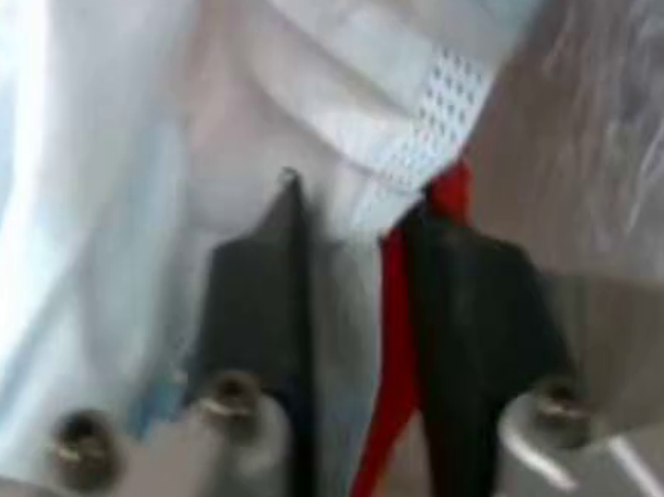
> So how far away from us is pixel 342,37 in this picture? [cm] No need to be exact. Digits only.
12
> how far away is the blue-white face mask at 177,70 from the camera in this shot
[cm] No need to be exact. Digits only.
12
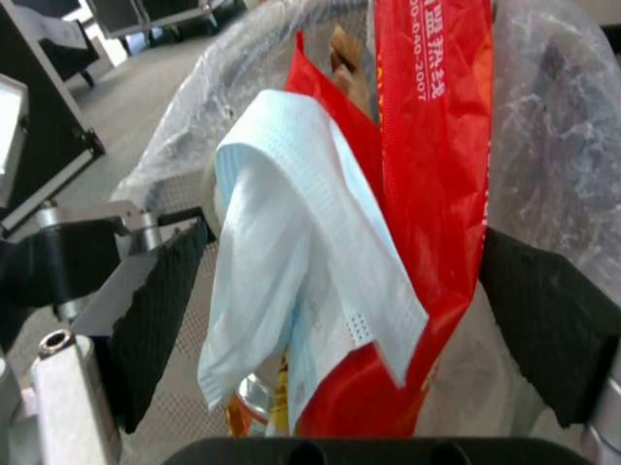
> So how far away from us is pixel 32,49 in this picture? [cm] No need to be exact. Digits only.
119
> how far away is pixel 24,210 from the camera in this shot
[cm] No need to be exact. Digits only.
122
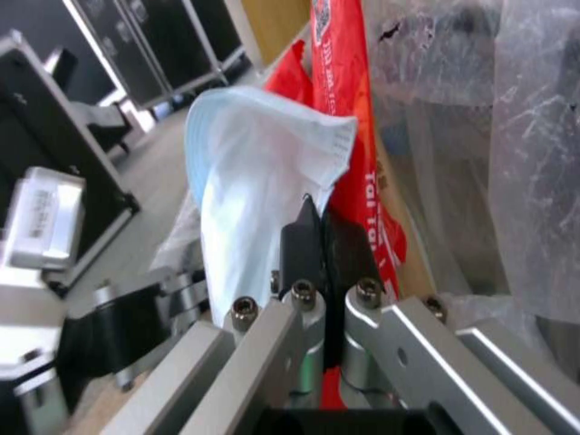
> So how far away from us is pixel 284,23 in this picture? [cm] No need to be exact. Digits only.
41
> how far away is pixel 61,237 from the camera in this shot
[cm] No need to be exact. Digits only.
16
